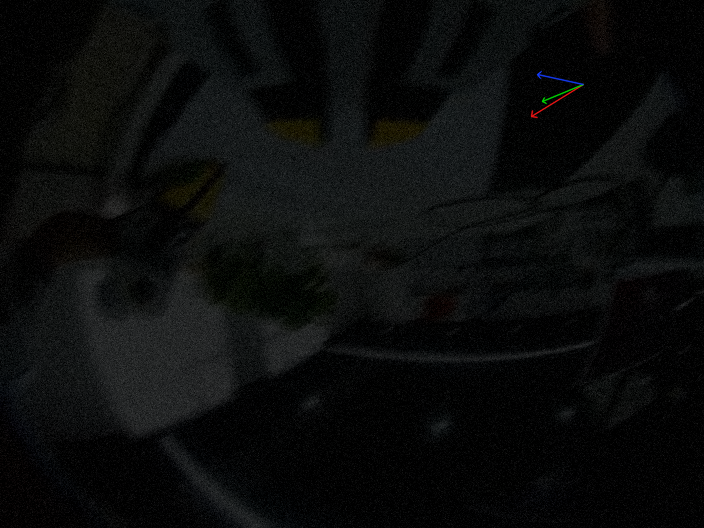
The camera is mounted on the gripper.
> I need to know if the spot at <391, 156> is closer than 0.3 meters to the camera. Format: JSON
{"value": true}
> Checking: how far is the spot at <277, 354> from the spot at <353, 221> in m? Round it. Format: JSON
{"value_m": 3.4}
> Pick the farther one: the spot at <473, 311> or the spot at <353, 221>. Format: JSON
{"value": "spot at <473, 311>"}
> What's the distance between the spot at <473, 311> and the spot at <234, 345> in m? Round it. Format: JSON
{"value_m": 4.8}
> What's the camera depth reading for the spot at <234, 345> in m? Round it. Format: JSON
{"value_m": 2.5}
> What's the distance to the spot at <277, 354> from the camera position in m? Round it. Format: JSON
{"value_m": 3.3}
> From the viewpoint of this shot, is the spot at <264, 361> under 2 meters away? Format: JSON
{"value": false}
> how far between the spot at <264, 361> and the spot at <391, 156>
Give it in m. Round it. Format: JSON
{"value_m": 3.5}
